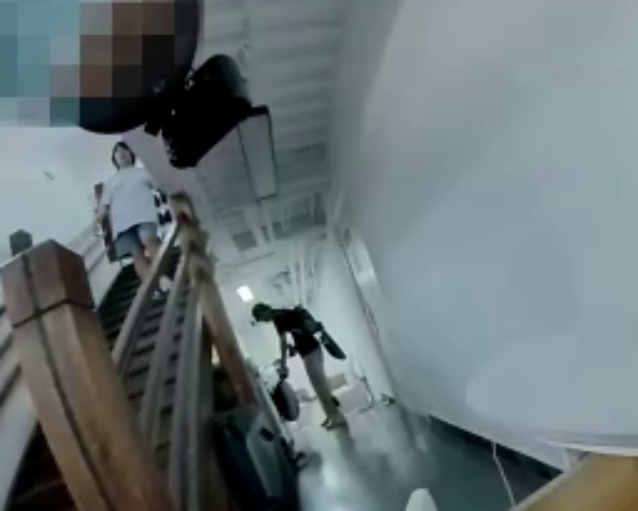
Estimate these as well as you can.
1. Looking at this photo, is the spot at pixel [499, 290] or the wooden stair rail located at [100, 400] farther from where the picture was taken?
the spot at pixel [499, 290]
2. What's the camera's distance to the spot at pixel [529, 297] (feet)? Roughly is fine. Don't use digits.
four feet
3. what is distance between the wooden stair rail located at [100, 400] and the spot at pixel [529, 297]
Use feet. Roughly is fine. Don't use digits.
four feet
4. Which is the closer of the two, the spot at pixel [250, 145] or the spot at pixel [472, 38]?
the spot at pixel [472, 38]
5. How far are the spot at pixel [499, 290] and the spot at pixel [250, 145] from each other (feet)? Roughly is fine. Don't use digits.
seven feet
